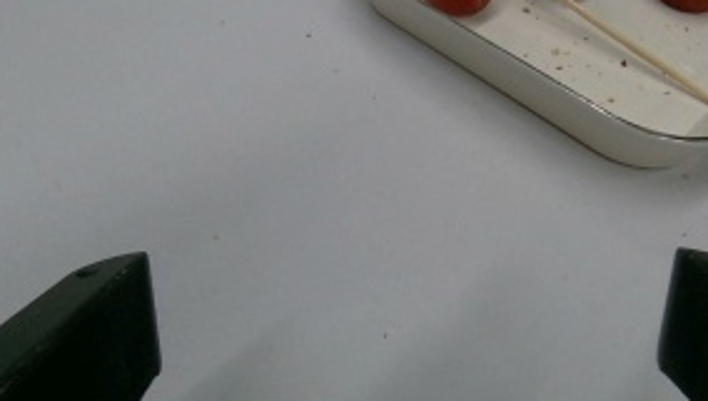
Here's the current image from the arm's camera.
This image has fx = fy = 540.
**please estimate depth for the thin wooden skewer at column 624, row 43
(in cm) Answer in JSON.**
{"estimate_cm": 20.5}

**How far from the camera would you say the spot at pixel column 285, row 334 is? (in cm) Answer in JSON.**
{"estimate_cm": 12.4}

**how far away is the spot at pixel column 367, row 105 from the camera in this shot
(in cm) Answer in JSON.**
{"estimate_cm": 17.8}

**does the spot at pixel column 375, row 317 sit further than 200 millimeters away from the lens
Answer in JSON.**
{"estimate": false}

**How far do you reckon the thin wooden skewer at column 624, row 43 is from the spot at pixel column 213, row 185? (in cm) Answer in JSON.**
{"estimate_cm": 15.9}

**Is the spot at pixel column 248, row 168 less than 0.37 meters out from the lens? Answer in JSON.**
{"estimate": true}

